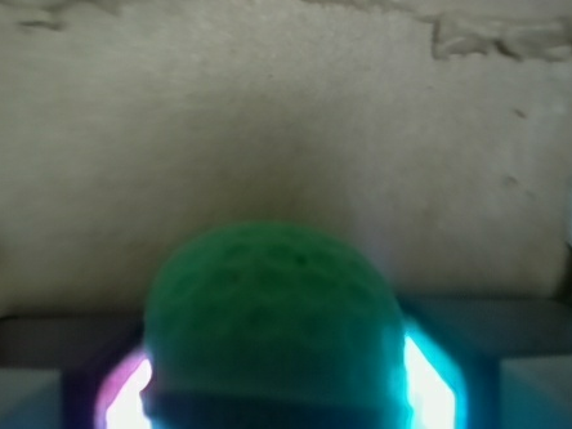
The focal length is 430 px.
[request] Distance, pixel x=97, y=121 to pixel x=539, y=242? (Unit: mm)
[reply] The distance is about 69 millimeters.
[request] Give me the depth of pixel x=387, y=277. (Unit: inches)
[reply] The depth is 2.6 inches.
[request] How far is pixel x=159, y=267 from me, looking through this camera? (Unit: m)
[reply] Around 0.063 meters.
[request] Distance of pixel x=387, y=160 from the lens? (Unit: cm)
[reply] 6.2 centimeters, roughly.
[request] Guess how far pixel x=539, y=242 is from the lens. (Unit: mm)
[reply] Estimated at 66 millimeters.
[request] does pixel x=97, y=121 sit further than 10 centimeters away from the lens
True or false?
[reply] false
